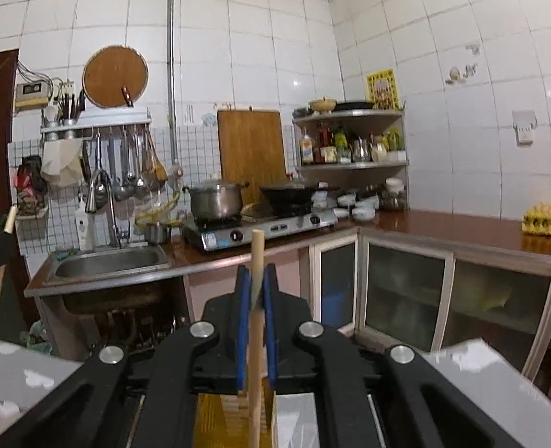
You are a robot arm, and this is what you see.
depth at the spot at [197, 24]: 146.2 centimeters
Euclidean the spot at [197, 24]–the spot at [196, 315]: 162.9 centimeters
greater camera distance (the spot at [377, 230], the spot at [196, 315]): The spot at [377, 230]
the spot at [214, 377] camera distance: 6.4 centimeters
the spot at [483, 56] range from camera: 114.2 centimeters
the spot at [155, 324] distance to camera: 142.8 centimeters
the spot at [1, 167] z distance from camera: 101.3 centimeters
